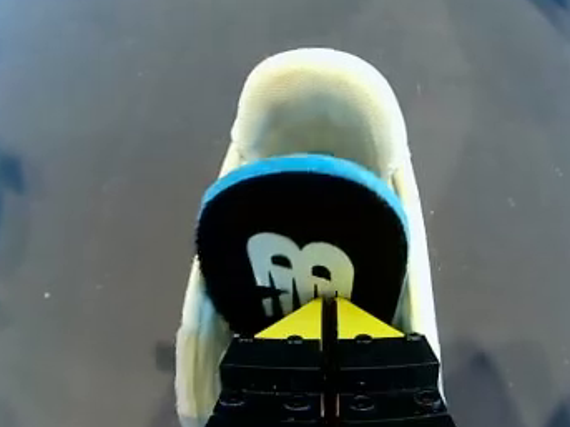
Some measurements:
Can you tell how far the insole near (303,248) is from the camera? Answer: Roughly 0.09 m from the viewpoint.
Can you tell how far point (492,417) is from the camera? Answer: Roughly 0.16 m from the viewpoint.
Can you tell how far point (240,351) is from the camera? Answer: Roughly 0.08 m from the viewpoint.
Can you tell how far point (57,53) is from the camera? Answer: Roughly 0.24 m from the viewpoint.
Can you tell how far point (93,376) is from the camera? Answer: Roughly 0.18 m from the viewpoint.
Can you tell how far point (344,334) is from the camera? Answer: Roughly 0.09 m from the viewpoint.
